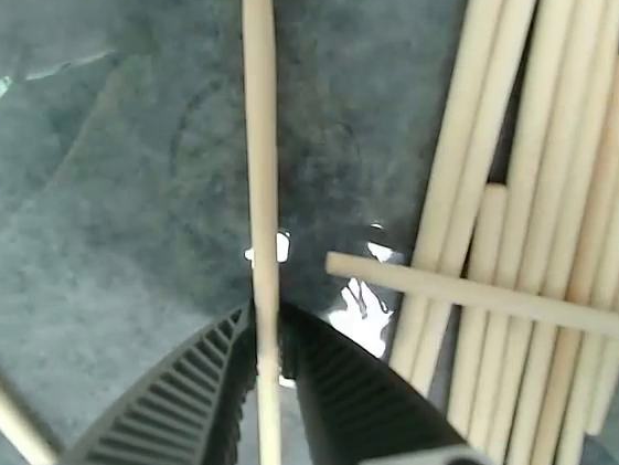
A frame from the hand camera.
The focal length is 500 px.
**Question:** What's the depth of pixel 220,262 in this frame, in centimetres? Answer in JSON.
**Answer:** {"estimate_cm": 12.9}

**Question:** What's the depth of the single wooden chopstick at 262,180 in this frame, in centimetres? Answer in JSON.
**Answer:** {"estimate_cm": 11.6}

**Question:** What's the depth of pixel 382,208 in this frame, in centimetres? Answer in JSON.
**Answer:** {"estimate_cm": 12.7}

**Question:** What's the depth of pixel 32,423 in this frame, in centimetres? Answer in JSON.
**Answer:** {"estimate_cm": 14.7}

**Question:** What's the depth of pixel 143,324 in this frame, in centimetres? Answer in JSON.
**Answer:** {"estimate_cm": 13.5}

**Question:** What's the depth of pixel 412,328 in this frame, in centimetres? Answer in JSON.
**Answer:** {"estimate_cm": 13.1}

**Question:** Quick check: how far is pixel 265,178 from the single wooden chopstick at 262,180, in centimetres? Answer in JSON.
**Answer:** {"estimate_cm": 0.1}

